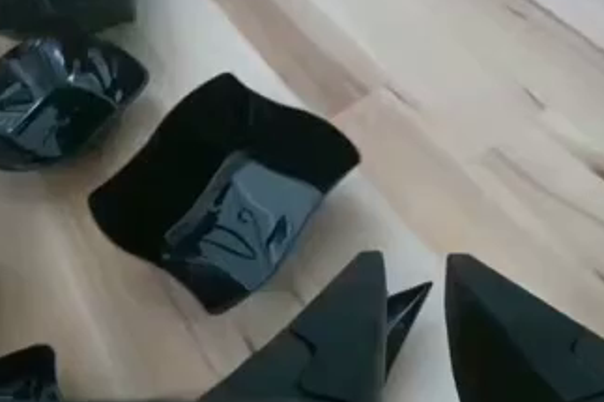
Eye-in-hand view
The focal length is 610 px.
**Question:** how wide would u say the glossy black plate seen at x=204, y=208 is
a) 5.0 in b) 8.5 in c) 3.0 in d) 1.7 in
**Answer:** c)

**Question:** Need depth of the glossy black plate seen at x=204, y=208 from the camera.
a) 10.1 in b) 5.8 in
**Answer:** a)

